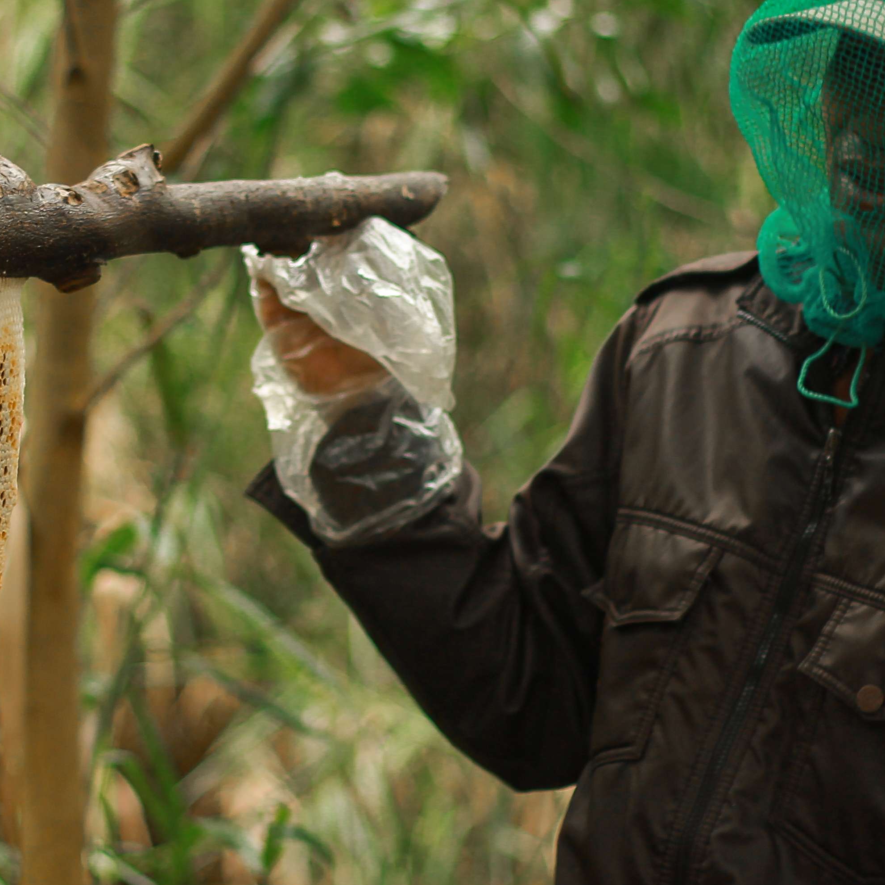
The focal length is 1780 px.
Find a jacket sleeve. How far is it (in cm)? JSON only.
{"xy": [498, 595], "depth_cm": 124.8}
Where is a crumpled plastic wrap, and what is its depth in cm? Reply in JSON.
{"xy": [375, 407], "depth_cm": 126.9}
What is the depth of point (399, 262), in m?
1.215
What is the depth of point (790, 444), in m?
1.178
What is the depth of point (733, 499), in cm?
117.0
